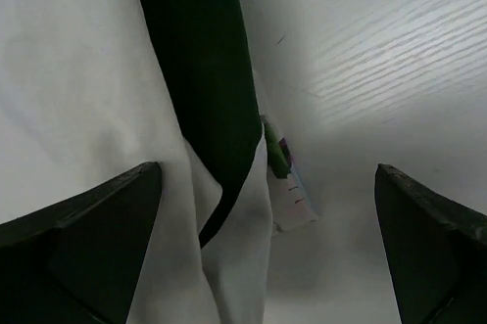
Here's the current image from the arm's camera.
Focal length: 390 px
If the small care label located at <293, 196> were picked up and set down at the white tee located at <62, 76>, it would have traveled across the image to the left.
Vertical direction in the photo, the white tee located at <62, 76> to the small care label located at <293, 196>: down.
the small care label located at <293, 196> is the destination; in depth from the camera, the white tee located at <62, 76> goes farther
